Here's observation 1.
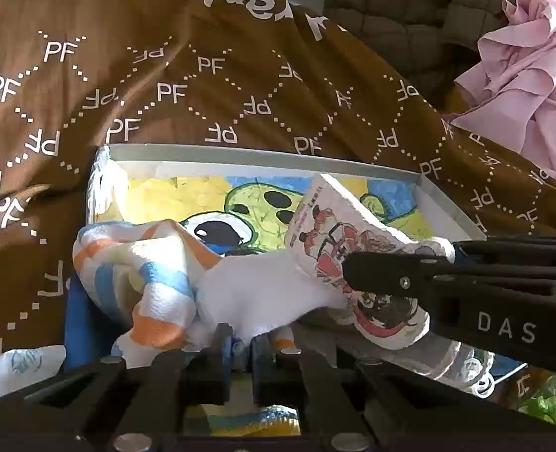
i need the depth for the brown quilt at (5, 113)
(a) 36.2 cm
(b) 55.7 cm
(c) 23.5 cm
c
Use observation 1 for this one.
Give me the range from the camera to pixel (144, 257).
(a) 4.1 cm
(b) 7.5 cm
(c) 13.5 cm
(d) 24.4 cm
c
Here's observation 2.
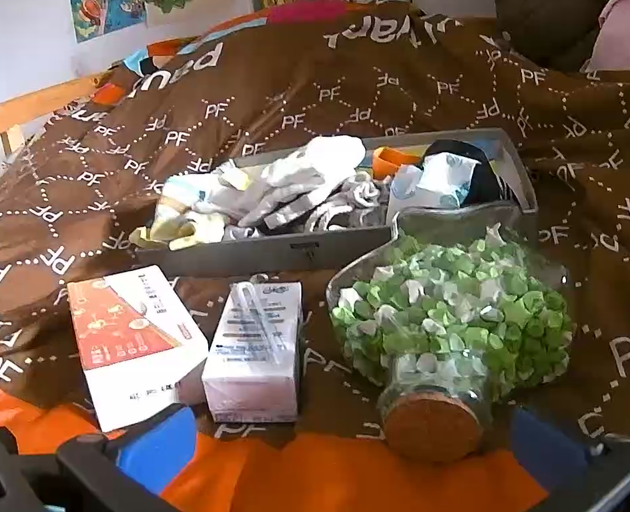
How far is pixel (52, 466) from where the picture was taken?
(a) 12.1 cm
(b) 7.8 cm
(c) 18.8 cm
b
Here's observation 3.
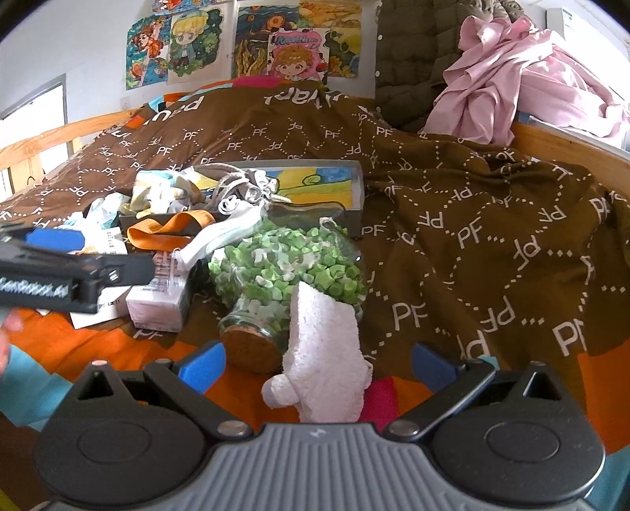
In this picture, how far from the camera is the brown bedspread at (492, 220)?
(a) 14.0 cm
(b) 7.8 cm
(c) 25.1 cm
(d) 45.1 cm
c
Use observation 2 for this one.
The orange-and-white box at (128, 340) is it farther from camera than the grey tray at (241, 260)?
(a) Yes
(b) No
b
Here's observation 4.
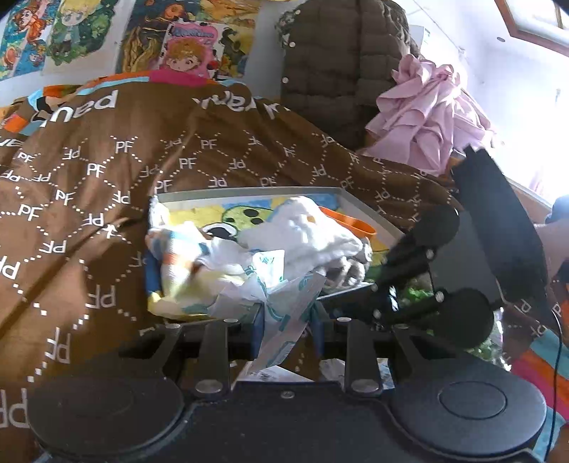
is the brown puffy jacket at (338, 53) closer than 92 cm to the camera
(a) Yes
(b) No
a
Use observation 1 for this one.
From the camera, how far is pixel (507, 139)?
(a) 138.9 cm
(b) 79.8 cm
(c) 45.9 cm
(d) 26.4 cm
c
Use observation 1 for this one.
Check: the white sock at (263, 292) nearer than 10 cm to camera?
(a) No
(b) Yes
a
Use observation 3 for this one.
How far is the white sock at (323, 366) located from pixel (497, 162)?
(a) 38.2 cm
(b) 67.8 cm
a
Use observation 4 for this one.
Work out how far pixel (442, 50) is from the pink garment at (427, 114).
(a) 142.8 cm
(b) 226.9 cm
a
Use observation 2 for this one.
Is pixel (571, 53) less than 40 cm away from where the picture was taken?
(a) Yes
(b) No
b
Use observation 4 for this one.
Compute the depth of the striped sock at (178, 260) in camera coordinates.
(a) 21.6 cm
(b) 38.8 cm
a
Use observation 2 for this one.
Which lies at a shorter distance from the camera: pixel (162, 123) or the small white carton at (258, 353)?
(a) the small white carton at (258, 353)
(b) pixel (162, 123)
a
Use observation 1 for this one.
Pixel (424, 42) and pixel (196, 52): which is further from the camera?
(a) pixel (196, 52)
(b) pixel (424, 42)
b
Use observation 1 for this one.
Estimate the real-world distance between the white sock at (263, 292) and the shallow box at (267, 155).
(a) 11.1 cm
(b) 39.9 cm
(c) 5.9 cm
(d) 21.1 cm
d
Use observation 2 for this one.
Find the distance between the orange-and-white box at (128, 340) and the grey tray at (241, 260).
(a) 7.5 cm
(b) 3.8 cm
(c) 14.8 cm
c
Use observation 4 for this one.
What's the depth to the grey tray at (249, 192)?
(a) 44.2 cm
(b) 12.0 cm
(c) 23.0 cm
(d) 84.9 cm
a
